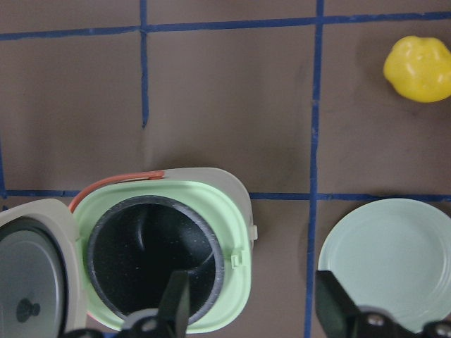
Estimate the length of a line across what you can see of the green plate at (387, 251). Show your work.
Real span ≈ 16.7 cm
Edge pixels: (373, 307), (422, 202)
Span in pixels = sqrt((422 - 373)^2 + (307 - 202)^2) = 116 px
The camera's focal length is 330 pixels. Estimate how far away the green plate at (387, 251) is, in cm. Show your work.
Distance from the camera = focal length * real span / span in pixels = 330 * 16.7 / 116 = 47.5 cm
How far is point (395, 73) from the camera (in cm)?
40.2
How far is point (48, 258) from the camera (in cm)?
29.6
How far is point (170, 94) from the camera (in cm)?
46.9
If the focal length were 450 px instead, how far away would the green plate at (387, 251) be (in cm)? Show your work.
Distance from the camera = focal length * real span / span in pixels = 450 * 16.7 / 116 = 64.8 cm
